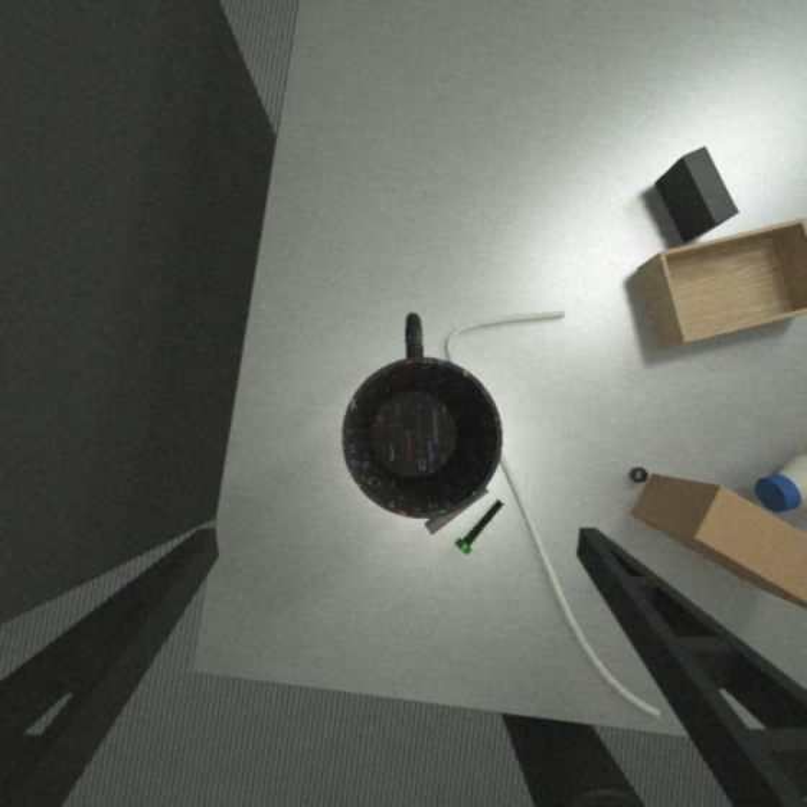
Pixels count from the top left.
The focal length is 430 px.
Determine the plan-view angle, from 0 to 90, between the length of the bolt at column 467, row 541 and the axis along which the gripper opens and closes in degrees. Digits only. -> 49
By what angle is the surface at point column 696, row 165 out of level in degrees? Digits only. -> 1
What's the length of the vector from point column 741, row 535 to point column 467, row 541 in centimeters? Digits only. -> 19.9
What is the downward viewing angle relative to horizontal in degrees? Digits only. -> 87
